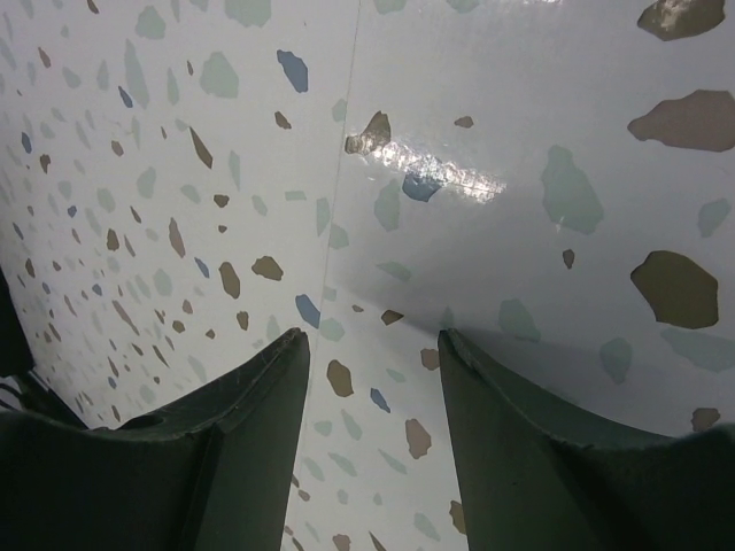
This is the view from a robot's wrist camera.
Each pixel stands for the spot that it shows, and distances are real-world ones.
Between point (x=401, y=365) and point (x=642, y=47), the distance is twelve centimetres.
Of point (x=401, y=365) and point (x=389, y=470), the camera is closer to point (x=401, y=365).
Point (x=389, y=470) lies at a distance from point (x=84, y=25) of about twenty-four centimetres.
